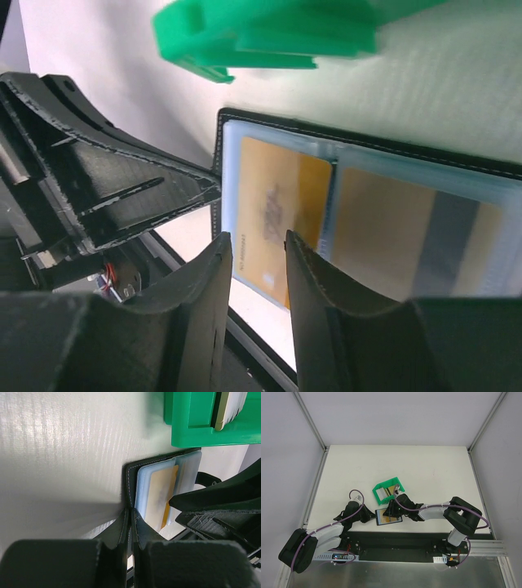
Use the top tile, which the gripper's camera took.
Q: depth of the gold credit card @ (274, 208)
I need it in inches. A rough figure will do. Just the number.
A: 6
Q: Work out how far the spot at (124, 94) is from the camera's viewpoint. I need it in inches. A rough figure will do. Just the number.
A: 10
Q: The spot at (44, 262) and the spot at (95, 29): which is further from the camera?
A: spot at (95, 29)
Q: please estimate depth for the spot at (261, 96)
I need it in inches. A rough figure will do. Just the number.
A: 6
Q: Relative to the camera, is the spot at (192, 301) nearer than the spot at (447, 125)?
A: yes
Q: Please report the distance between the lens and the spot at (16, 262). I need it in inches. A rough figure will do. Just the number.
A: 11
